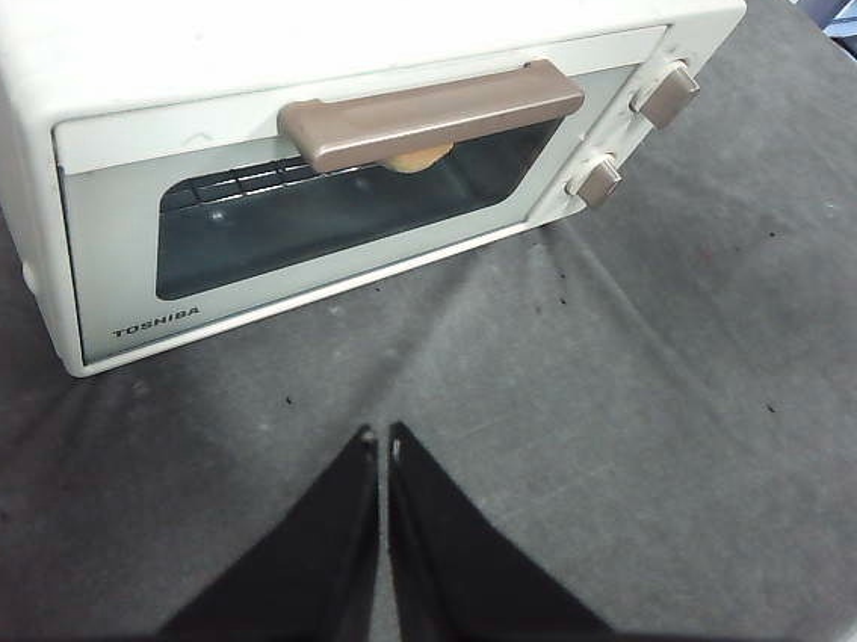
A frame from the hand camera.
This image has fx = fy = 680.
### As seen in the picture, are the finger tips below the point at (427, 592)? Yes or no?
no

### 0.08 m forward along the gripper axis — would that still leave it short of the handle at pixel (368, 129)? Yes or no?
yes

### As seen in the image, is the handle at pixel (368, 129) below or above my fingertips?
above

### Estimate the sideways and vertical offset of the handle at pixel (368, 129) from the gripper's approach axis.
left by 0.006 m, up by 0.036 m

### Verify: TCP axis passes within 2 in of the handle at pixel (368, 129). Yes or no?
yes

